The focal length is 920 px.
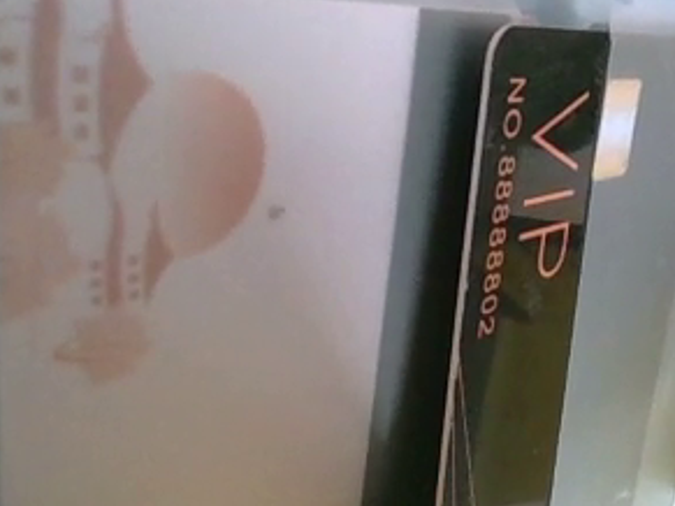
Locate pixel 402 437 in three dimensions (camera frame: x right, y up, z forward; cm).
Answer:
(0.6, -1.8, 8.9)

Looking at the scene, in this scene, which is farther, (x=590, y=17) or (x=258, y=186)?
(x=590, y=17)

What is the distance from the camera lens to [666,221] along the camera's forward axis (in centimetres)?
11.7

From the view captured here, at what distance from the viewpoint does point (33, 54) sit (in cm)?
5.7

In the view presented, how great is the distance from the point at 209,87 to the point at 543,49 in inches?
1.34

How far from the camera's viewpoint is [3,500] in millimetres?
64

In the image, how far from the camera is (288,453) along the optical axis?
7.9cm

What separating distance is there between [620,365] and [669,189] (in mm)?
24

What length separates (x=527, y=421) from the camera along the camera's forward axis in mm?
100

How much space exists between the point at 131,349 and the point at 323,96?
24mm

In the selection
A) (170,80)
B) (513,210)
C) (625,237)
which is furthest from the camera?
(625,237)

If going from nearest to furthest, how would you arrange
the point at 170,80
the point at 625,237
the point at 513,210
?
the point at 170,80, the point at 513,210, the point at 625,237

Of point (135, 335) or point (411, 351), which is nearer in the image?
point (135, 335)

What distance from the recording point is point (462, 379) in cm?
8.8

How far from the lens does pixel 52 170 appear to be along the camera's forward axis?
59 millimetres

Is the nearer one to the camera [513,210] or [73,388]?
[73,388]

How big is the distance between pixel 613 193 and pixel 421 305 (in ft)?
0.102

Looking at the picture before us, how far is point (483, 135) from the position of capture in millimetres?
79

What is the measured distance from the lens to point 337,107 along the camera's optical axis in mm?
72

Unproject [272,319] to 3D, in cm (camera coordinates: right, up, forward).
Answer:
(-0.5, -0.5, 7.3)

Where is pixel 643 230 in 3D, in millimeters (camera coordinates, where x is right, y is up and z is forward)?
(39, 3, 112)

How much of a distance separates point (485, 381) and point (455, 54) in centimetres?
3.3
